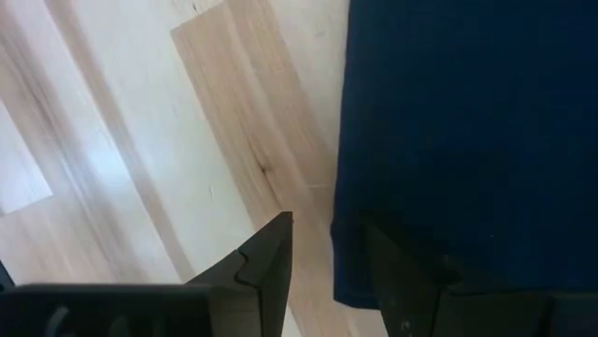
I need to know if the surface at (63, 238) is closer than 10 in to the camera.
1: No
2: Yes
Answer: 2
Tell me how far into the scene the surface at (80, 197) sits, measured from the camera. Give it in inches. Round it.
Answer: 5 in
Please determine how far apart the surface at (80, 197) and the surface at (234, 272) are.
1: 4 in
2: 14 in
3: 6 in
4: 9 in
Answer: 1
I'm wondering how far the surface at (460, 227) is from the surface at (49, 190).
1: 3 in
2: 6 in
Answer: 2
